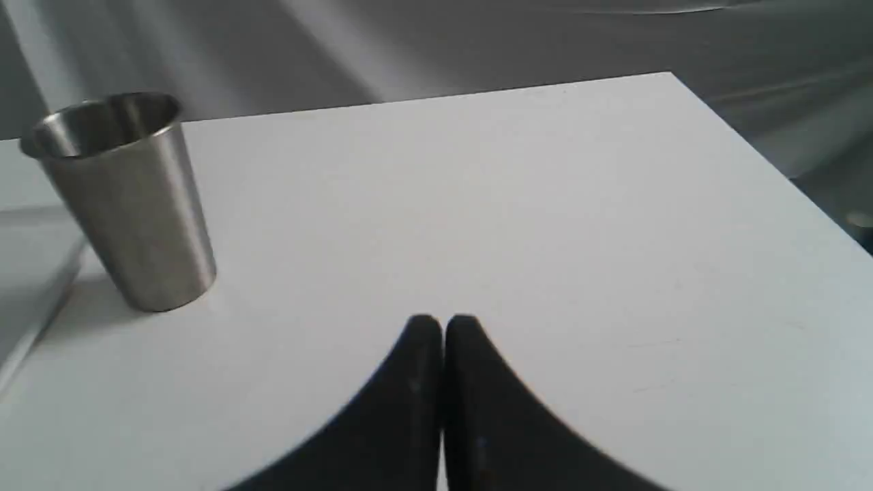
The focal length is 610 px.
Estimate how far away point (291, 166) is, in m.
0.574
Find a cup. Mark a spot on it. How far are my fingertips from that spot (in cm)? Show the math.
Where the fingertips would meet: at (449, 364), depth ≈ 12.1 cm
Cup: at (159, 241), depth ≈ 37.9 cm
Ahead = object depth − fingertip depth = 37.9 − 12.1 = 25.8 cm
Right of the fingertips ≈ -17.5 cm
Down from the fingertips ≈ -2.0 cm
Straight-line distance = √(ahead² + right² + down²) = √(25.8² + (-17.5)² + (-2.0)²) = 31.2 cm
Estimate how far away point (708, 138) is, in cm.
60.5
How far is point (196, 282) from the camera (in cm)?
41.0
